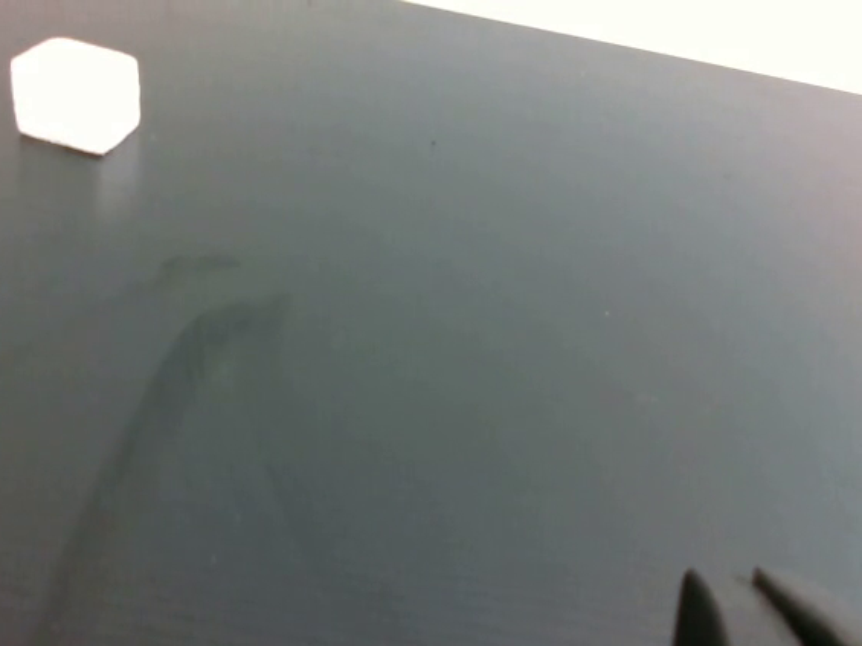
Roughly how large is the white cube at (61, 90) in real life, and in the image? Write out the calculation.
True size ≈ 4.5 cm
Opposite edges: (13, 78), (140, 112)
Apparent size = √((140 − 13)² + (112 − 78)²) = 131 px
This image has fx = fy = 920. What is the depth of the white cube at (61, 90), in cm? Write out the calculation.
Distance from the camera = focal length × true size ÷ apparent size = 920 × 4.5 ÷ 131 = 31.6 cm
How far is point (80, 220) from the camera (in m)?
0.30
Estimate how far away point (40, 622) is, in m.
0.19
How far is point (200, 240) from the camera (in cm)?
30.5
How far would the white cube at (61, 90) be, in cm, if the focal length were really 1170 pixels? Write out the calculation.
Distance from the camera = focal length × true size ÷ apparent size = 1170 × 4.5 ÷ 131 = 40.2 cm
